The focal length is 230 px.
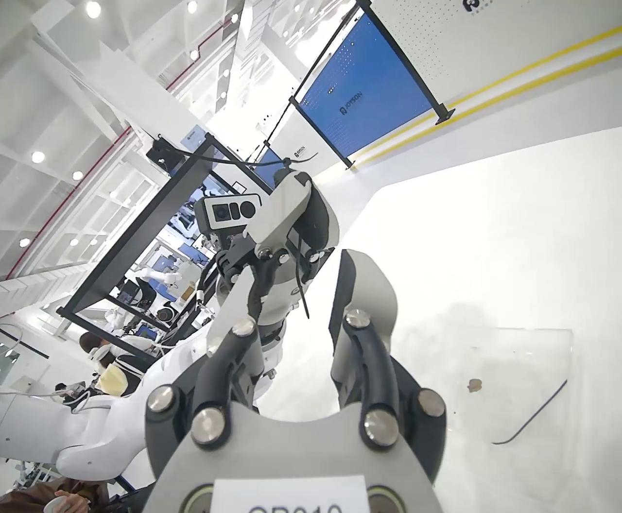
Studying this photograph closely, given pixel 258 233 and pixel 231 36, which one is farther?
pixel 231 36

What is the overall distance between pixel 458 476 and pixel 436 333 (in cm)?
13.3

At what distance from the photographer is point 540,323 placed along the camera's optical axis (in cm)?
19.9

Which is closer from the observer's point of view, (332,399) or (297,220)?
(297,220)

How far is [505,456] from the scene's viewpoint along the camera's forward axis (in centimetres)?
16.4

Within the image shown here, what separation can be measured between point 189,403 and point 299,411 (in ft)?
1.144

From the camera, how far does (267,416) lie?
0.397 m

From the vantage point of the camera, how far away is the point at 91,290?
0.718 metres

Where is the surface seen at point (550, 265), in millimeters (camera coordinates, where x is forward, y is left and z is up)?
(220, -249, -9)

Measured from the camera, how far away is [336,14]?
10.840 ft

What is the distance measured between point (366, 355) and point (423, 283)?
0.297 meters

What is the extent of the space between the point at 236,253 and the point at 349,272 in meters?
0.083

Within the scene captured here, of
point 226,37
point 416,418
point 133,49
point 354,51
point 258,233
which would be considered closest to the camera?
point 416,418

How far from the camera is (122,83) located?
7.025 ft

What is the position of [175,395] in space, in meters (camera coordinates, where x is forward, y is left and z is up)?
(0.066, 0.038, -0.041)

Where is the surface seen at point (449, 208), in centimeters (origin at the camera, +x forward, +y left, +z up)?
(38.4, -24.1, 8.1)

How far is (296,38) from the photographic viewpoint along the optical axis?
11.756 ft

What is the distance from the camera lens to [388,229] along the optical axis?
1.574 ft

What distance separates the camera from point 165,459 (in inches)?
2.15

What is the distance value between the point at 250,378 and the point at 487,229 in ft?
1.162

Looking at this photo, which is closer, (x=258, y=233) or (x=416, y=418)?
(x=416, y=418)

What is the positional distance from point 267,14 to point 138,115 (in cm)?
266.6

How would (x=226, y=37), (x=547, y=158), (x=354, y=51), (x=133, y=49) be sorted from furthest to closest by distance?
(x=226, y=37), (x=133, y=49), (x=354, y=51), (x=547, y=158)
